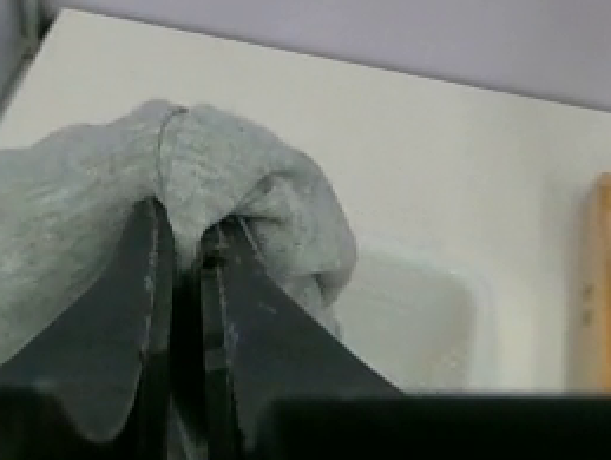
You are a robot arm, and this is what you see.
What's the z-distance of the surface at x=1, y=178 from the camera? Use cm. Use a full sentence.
The camera's distance to the surface at x=1, y=178 comes out to 14.1 centimeters.
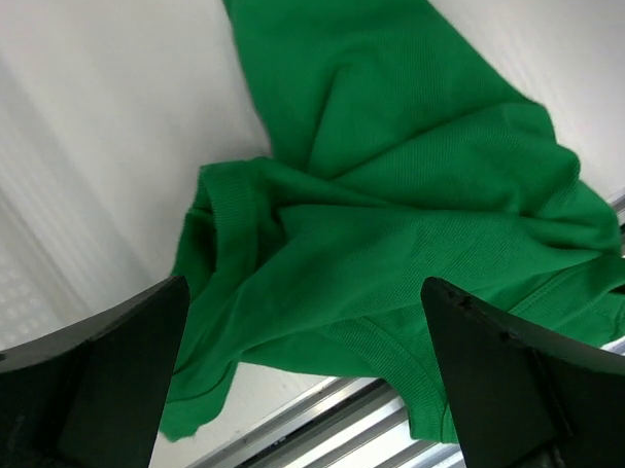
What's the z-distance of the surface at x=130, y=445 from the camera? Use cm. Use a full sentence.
The camera's distance to the surface at x=130, y=445 comes out to 10.1 centimeters.
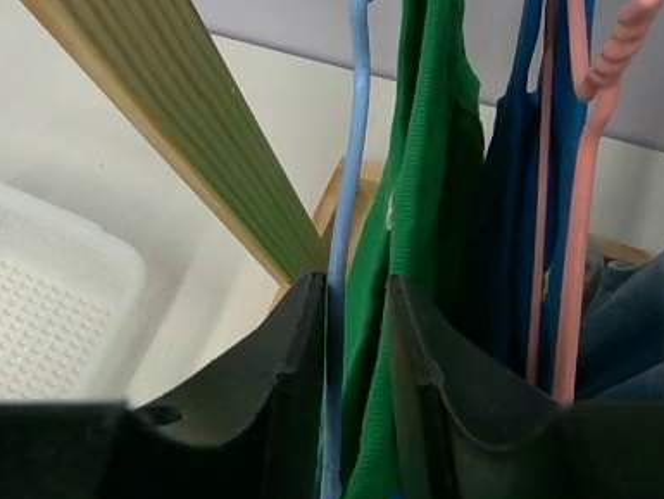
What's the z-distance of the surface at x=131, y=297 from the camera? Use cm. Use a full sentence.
The camera's distance to the surface at x=131, y=297 comes out to 53.5 centimeters.
